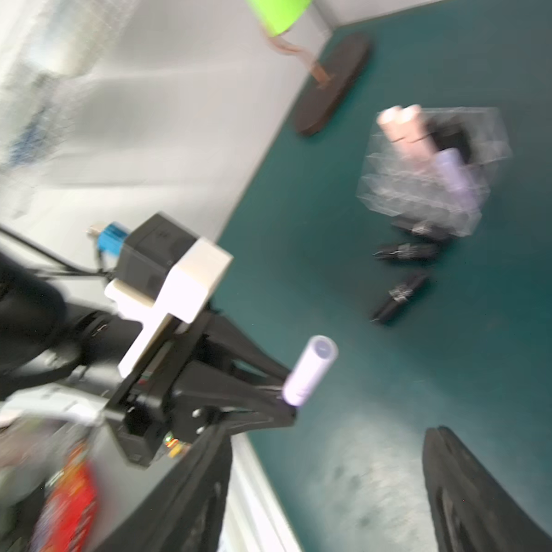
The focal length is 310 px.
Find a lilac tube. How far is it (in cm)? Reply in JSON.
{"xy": [318, 357], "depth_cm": 18.5}
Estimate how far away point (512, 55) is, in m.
0.403
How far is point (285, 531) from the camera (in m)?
0.358
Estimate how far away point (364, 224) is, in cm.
45.9
